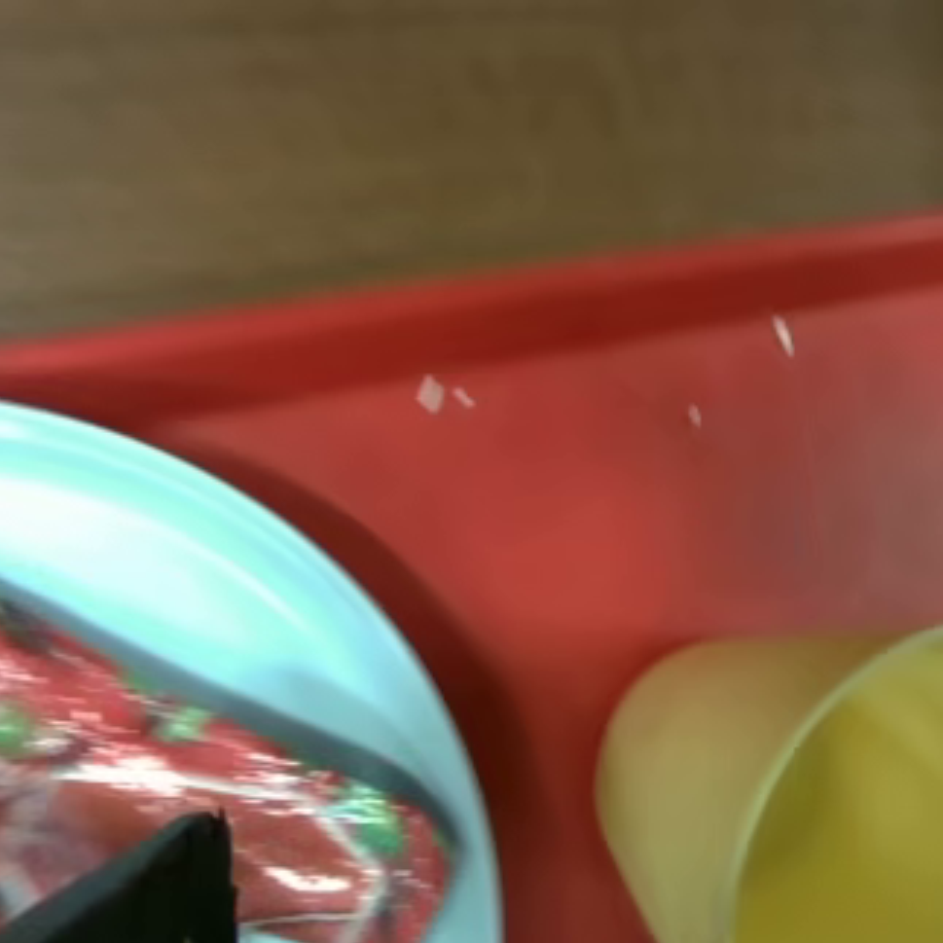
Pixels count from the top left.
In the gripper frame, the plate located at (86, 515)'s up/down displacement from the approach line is 5 mm up.
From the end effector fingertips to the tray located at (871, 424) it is 144 mm.
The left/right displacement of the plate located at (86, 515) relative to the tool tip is 86 mm left.
